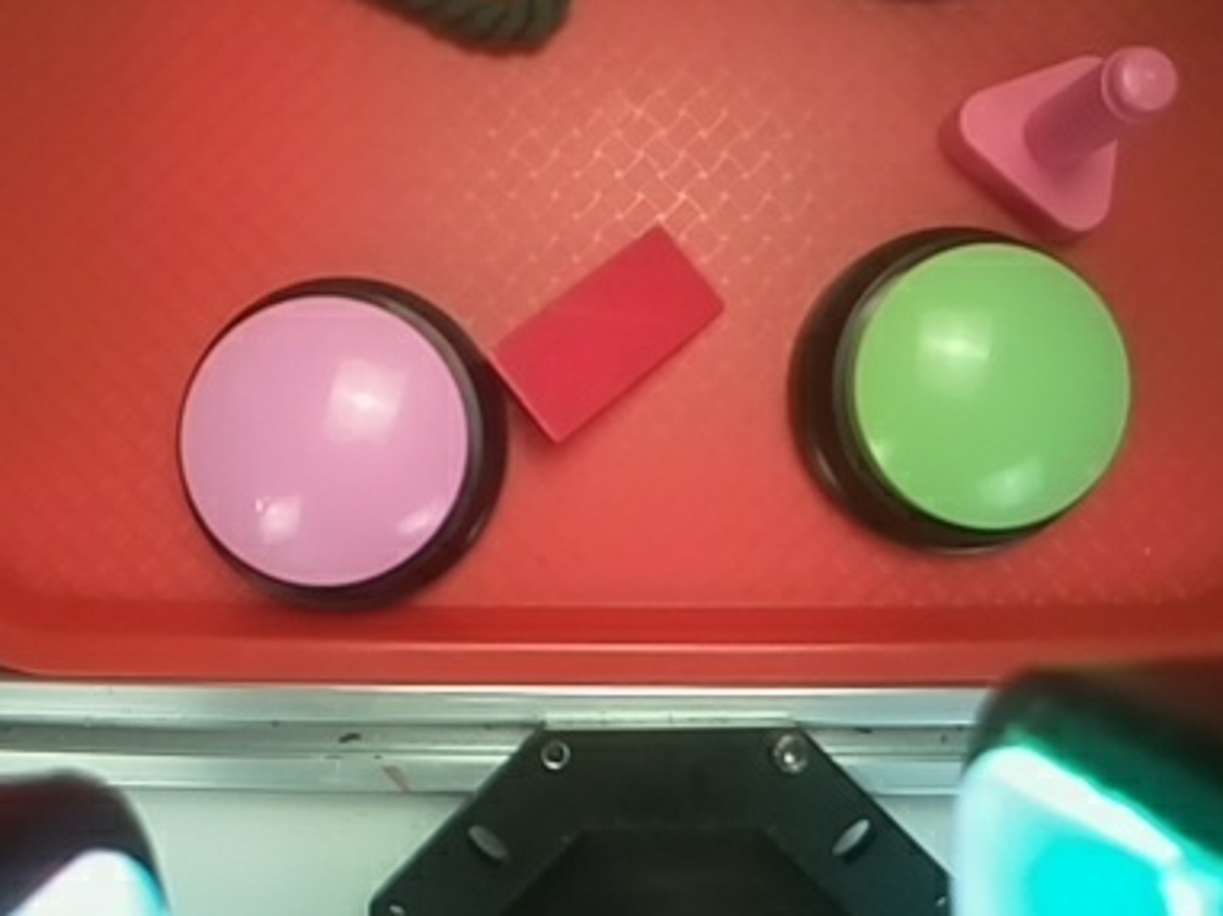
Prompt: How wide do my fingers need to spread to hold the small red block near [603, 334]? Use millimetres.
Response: approximately 30 mm

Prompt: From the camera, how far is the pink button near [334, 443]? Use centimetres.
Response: approximately 24.6 cm

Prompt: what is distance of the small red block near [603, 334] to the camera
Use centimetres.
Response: approximately 27.6 cm

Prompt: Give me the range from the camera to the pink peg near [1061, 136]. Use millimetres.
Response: approximately 263 mm

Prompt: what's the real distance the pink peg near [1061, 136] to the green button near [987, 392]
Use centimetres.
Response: approximately 6.9 cm

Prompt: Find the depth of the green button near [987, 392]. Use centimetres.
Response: approximately 25.7 cm

